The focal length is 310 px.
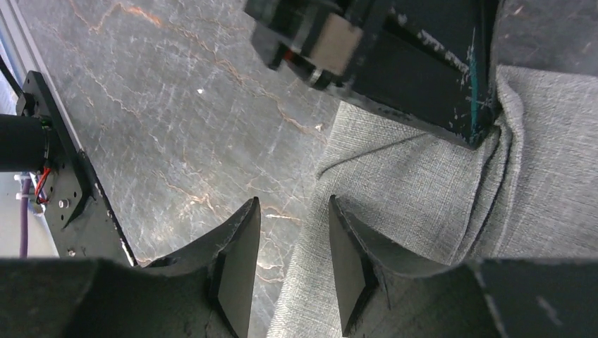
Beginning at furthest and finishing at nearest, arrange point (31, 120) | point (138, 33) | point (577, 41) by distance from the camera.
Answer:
point (31, 120) → point (138, 33) → point (577, 41)

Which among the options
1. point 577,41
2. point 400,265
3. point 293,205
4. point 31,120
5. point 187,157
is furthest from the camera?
point 31,120

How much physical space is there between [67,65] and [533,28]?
16.74 inches

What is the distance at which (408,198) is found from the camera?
15.2 cm

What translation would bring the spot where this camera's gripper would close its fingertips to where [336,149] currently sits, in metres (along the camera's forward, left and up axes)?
(0.008, -0.022, 0.027)

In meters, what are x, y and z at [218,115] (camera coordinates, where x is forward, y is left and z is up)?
(0.220, 0.057, 0.039)

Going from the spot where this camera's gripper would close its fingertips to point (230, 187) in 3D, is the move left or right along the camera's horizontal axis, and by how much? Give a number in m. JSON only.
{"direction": "left", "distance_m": 0.045}

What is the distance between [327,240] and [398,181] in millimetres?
50

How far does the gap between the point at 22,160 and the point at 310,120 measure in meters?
0.330

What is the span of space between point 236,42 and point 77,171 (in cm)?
23.4

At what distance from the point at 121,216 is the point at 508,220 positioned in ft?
0.994

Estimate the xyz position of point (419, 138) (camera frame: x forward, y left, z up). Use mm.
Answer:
(145, -58, 15)

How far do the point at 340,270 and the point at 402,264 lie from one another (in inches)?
1.49

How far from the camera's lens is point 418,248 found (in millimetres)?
151

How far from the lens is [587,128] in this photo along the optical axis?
0.117 m

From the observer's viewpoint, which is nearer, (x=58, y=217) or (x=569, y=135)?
(x=569, y=135)

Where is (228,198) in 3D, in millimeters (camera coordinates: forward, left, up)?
(216, 48, -20)

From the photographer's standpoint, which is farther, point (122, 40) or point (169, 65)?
point (122, 40)

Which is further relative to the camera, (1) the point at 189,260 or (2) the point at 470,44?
(2) the point at 470,44

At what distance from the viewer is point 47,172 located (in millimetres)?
335

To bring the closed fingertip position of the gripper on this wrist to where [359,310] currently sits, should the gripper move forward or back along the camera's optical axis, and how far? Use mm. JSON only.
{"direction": "back", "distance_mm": 75}

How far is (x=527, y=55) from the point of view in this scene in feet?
0.415

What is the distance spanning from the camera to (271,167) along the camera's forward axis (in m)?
0.196

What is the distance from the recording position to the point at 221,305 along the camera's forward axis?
7.1 centimetres

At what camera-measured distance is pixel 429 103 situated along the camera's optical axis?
0.329ft

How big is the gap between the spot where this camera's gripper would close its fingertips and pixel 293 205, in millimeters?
39

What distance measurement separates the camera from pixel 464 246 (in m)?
0.141
